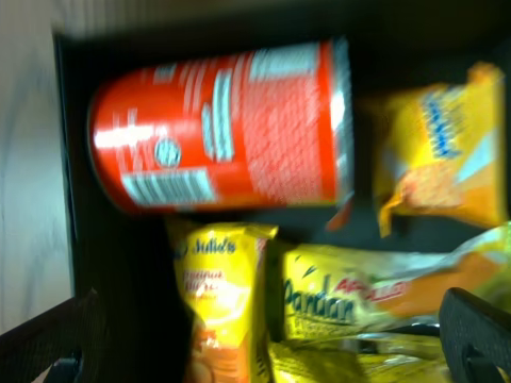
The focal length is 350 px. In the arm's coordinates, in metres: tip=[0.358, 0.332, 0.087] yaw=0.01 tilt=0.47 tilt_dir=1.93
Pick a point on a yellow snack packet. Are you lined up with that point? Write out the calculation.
Yellow snack packet: pixel (344, 292)
Spot straight below the gripper: (291, 265)
Error right in the image ≈ 0.025 m
Error up in the image ≈ -0.009 m
Image right, in the arm's axes = (cos(yaw), sin(yaw)) = (cos(0.01), sin(0.01)) = (1.000, 0.010)
Image up, in the arm's axes = (-sin(yaw), cos(yaw)) = (-0.010, 1.000)
Move = error right × image right + error up × image up = 0.025 × (1.000, 0.010) + (-0.009) × (-0.010, 1.000) = (0.025, -0.009) m
Target = tip + move = (0.358, 0.332) + (0.025, -0.009) = (0.383, 0.323) m
Distance to move = √(0.025² + (-0.009)²) = 0.027 m
Lined up (within 0.02 m)? 0.027 ≥ 0.02, so no
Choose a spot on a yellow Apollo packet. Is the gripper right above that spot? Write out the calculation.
Yellow Apollo packet: pixel (438, 149)
Spot straight below the gripper: (291, 265)
Error right in the image ≈ 0.062 m
Error up in the image ≈ 0.052 m
Image right, in the arm's axes = (cos(yaw), sin(yaw)) = (cos(0.01), sin(0.01)) = (1.000, 0.010)
Image up, in the arm's axes = (-sin(yaw), cos(yaw)) = (-0.010, 1.000)
Move = error right × image right + error up × image up = 0.062 × (1.000, 0.010) + 0.052 × (-0.010, 1.000) = (0.061, 0.053) m
Target = tip + move = (0.358, 0.332) + (0.061, 0.053) = (0.419, 0.385) m
Distance to move = √(0.061² + 0.053²) = 0.081 m
Lined up (within 0.02 m)? 0.081 ≥ 0.02, so no
